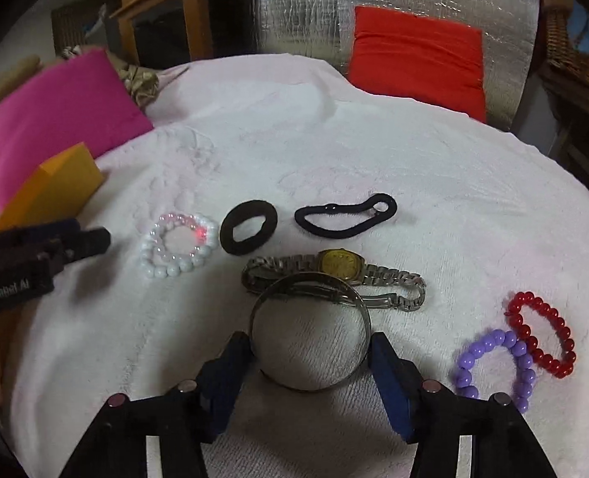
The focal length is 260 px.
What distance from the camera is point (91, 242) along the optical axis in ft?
0.424

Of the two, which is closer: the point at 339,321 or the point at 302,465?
the point at 302,465

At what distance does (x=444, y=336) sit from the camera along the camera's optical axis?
109 mm

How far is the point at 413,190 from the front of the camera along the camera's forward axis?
0.188 metres

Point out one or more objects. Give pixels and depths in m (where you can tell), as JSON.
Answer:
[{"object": "red bracelet", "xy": [542, 332]}, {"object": "brown hair tie", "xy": [249, 232]}, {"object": "red cushion", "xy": [418, 70], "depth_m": 0.506}, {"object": "black hair tie", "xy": [345, 221]}, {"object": "gold-faced watch", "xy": [339, 264], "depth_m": 0.142}, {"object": "metal bangle", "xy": [310, 335]}]

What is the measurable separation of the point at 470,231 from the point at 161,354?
216mm

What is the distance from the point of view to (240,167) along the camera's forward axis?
23.3cm

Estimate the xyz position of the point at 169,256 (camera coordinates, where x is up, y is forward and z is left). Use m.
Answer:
(-0.010, 0.166, 0.089)

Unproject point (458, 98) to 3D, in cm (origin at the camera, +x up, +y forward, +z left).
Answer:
(38.9, 49.3, -41.8)

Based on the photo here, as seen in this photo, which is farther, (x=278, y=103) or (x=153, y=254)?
(x=278, y=103)

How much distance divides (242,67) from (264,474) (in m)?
0.618

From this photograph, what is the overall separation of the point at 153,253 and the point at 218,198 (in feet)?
0.229

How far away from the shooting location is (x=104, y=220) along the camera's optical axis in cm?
20.1

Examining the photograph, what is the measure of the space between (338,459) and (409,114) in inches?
17.12

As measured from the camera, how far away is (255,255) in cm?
16.0

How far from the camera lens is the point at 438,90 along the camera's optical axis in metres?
0.502

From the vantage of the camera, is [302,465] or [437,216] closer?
[302,465]

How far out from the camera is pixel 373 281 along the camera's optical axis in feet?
0.443
